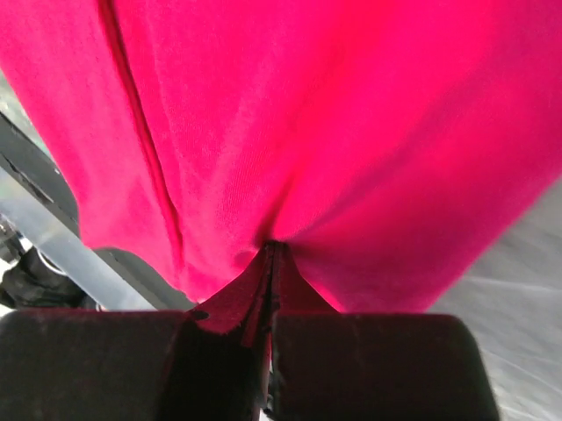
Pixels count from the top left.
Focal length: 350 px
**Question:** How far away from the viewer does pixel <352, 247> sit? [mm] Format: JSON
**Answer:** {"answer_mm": 122}

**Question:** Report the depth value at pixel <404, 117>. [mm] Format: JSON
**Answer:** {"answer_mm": 82}

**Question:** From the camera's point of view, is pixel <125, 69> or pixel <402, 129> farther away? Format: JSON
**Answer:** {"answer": "pixel <125, 69>"}

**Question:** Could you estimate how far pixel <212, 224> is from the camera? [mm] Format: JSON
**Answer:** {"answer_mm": 151}

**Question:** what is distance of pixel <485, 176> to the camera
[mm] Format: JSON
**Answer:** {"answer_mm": 82}

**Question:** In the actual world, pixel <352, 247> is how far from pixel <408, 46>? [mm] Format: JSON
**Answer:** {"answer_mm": 68}

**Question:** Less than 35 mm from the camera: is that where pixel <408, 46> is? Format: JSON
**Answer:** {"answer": false}

